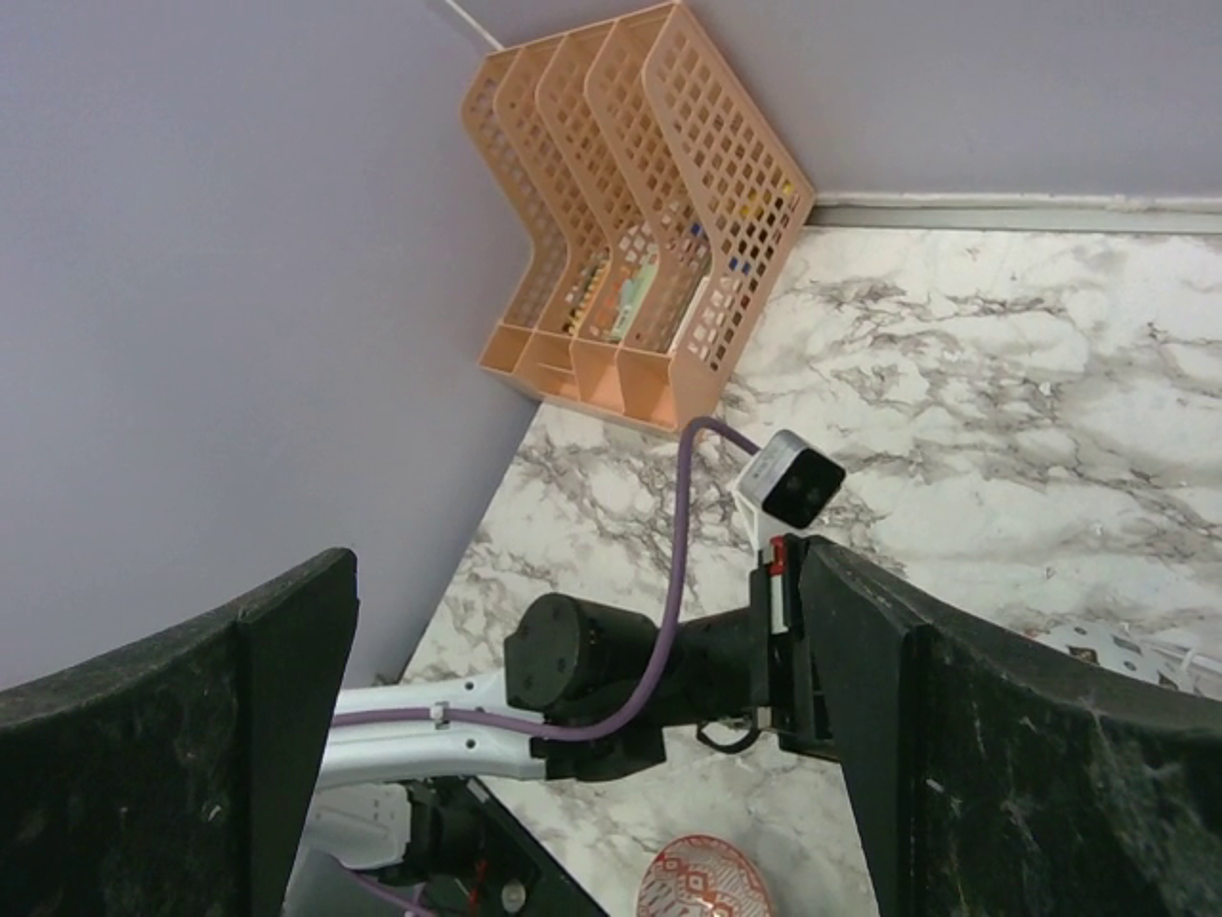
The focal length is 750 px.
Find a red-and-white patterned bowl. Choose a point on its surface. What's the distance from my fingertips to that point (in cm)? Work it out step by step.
Where the fingertips would meet: pixel (580, 554), depth ~ 14.9 cm
Red-and-white patterned bowl: pixel (697, 877), depth ~ 59.7 cm
Ahead = object depth - fingertip depth = 59.7 - 14.9 = 44.8 cm
Right of the fingertips ~ 7.3 cm
Down from the fingertips ~ 31.4 cm
Distance = sqrt(ahead**2 + right**2 + down**2) = sqrt(44.8**2 + 7.3**2 + 31.4**2) = 55.2 cm
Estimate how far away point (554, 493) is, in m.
0.92
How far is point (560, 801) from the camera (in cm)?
73.7
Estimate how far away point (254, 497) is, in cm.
83.8
